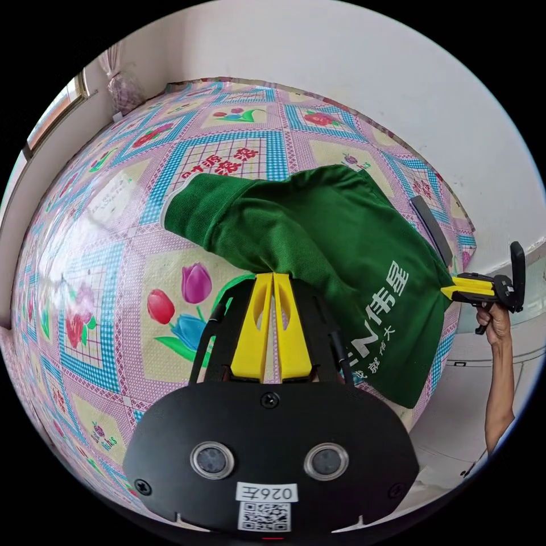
The spot at pixel (159, 359) lies at roughly 14 cm from the camera.
The range from the camera to the spot at pixel (167, 358) is 14 cm.
The range from the camera to the spot at pixel (157, 394) is 13 cm.
When the spot at pixel (219, 368) and the spot at pixel (300, 140) are compared by distance to the camera, the closer is the spot at pixel (219, 368).
Measured from the camera, the spot at pixel (274, 153) is 23 cm away.
